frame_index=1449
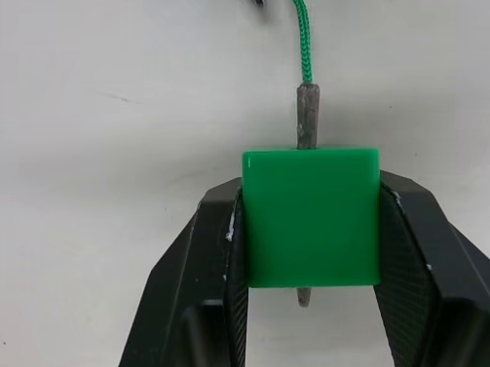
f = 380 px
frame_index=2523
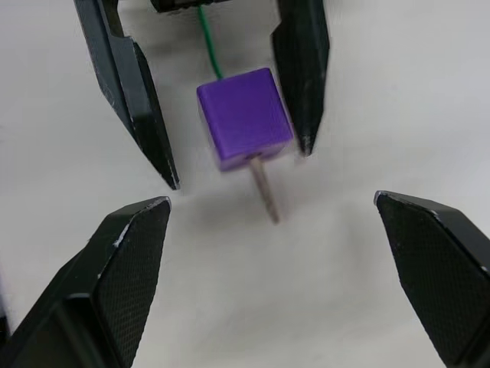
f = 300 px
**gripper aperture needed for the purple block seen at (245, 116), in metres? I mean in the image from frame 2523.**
For the purple block seen at (245, 116), the width is 0.029 metres.

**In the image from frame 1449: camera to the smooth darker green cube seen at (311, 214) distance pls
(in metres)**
The photo places the smooth darker green cube seen at (311, 214) at a depth of 0.080 metres.

